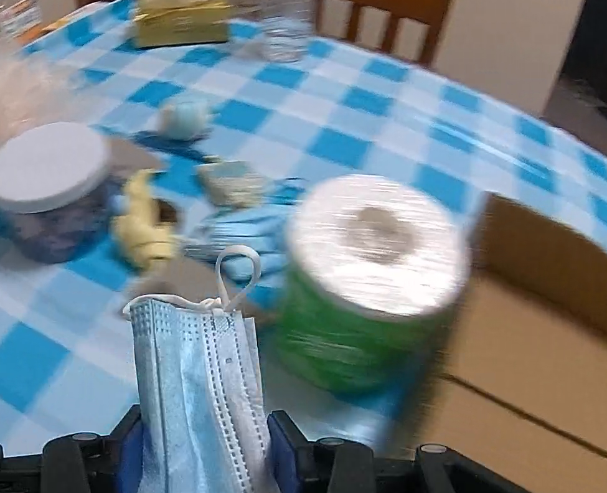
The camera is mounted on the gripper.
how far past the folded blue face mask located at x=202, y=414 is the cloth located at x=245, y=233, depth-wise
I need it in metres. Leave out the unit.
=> 0.216
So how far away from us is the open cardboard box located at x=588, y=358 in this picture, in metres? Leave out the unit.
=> 0.329
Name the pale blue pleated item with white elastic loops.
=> A disposable face mask
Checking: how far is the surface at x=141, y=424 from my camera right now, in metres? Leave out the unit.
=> 0.111
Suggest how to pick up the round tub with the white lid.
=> Grip it around its sides, keeping it upright
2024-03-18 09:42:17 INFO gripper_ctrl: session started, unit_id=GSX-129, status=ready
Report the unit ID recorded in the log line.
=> The unit ID in the log line is GSX-129.
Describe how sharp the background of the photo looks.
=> The background is blurry, with the objects on the table looking smeared.
